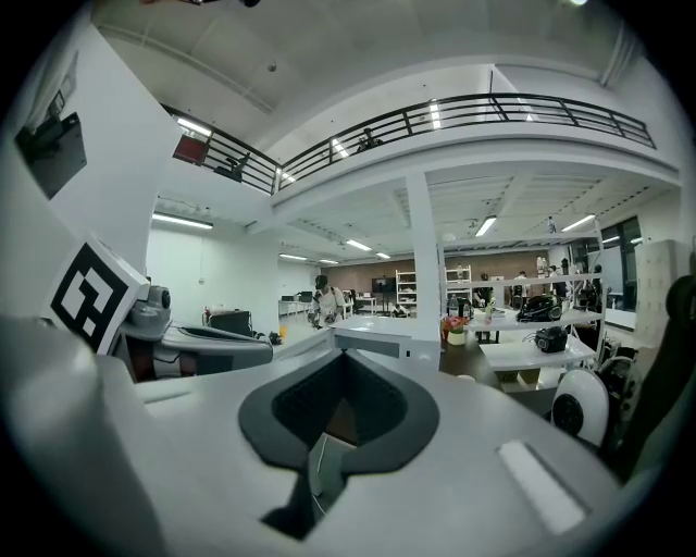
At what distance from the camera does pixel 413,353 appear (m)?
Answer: 0.46 m
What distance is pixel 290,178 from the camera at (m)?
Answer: 2.77 m
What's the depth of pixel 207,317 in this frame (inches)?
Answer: 92 in
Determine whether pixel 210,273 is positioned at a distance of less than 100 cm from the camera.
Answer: Nope
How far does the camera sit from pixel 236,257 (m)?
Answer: 3.06 m
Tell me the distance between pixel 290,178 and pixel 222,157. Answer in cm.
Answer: 129 cm
